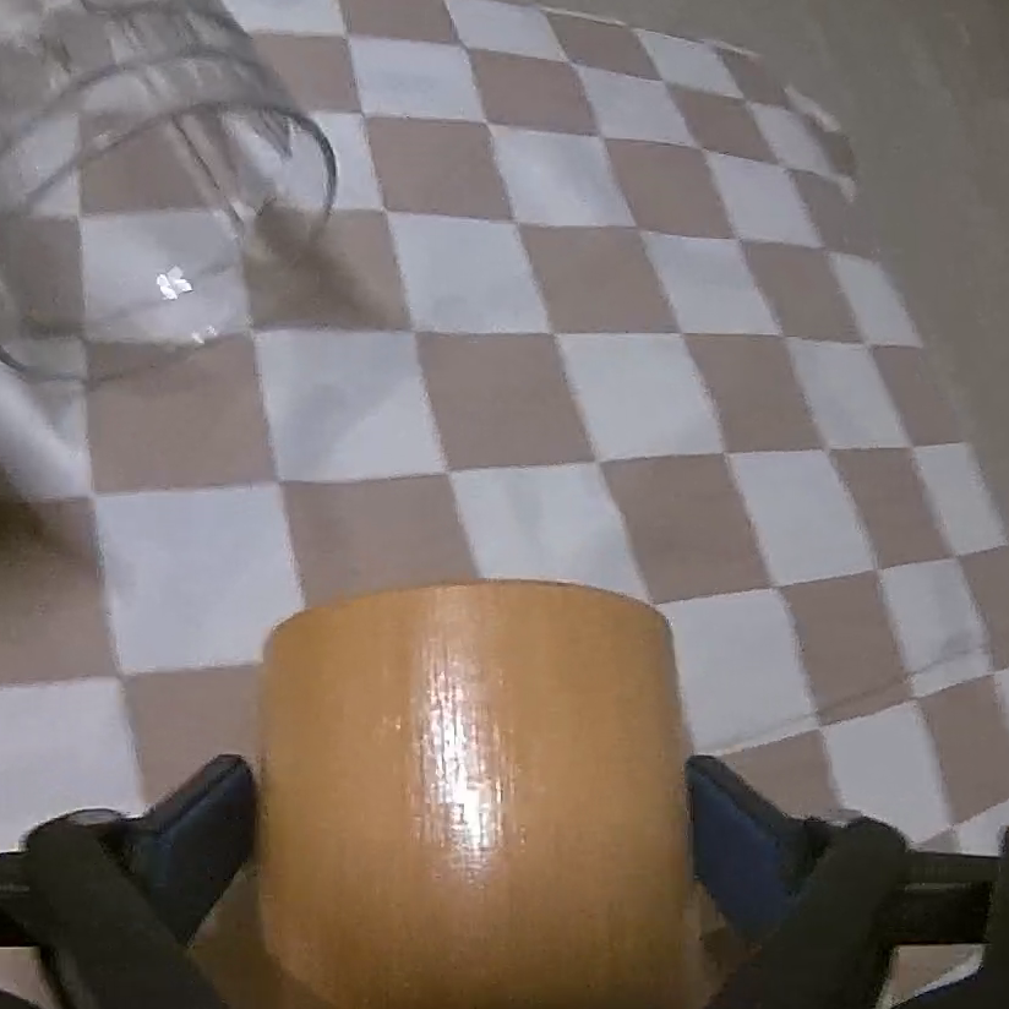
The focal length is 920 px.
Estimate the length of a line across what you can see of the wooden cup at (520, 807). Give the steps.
True size ≈ 6.2 cm
Opposite edges: (257, 804), (685, 810)
Size in the image = √((685 − 257)² + (810 − 804)²) = 428 px
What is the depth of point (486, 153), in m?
0.243
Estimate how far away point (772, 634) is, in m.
0.216
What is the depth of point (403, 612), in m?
0.124
